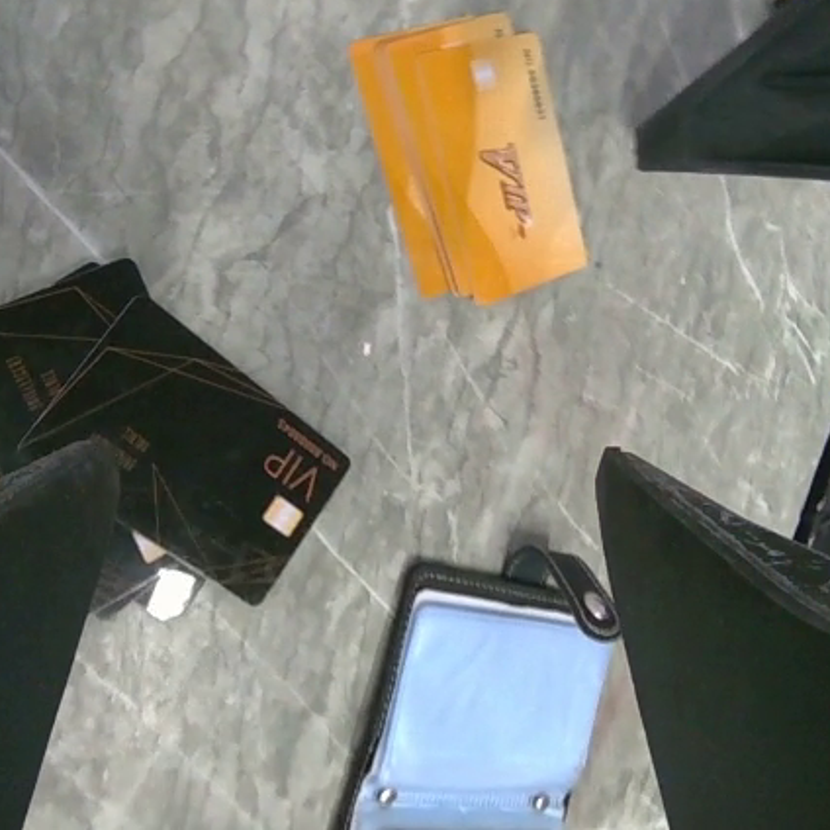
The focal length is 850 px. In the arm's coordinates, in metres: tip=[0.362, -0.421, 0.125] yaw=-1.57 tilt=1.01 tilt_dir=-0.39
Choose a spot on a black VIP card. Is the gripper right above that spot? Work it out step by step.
Black VIP card: at (235, 472)
Where the gripper would land: (176, 427)
Error right in the picture ≈ 0.018 m
Error up in the picture ≈ -0.013 m
Picture right, in the arm's axes = (cos(yaw), sin(yaw)) = (cos(-1.57), sin(-1.57)) = (0.001, -1.000)
Picture up, in the arm's axes = (-sin(yaw), cos(yaw)) = (1.000, 0.001)
Move = error right · picture right + error up · picture up = 0.018 · (0.001, -1.000) + (-0.013) · (1.000, 0.001) = (-0.013, -0.018) m
Target = tip + move = (0.362, -0.421) + (-0.013, -0.018) = (0.349, -0.439) m
Length of the move = √((-0.013)² + (-0.018)²) = 0.022 m
Lined up (within 0.02 m)? 0.022 ≥ 0.02, so no
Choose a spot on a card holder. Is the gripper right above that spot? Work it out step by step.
Card holder: at (472, 746)
Where the gripper would land: (176, 427)
Error right in the picture ≈ 0.108 m
Error up in the picture ≈ -0.114 m
Picture right, in the arm's axes = (cos(yaw), sin(yaw)) = (cos(-1.57), sin(-1.57)) = (0.001, -1.000)
Picture up, in the arm's axes = (-sin(yaw), cos(yaw)) = (1.000, 0.001)
Move = error right · picture right + error up · picture up = 0.108 · (0.001, -1.000) + (-0.114) · (1.000, 0.001) = (-0.114, -0.108) m
Target = tip + move = (0.362, -0.421) + (-0.114, -0.108) = (0.248, -0.529) m
Length of the move = √((-0.114)² + (-0.108)²) = 0.157 m
Lined up (within 0.02 m)? 0.157 ≥ 0.02, so no
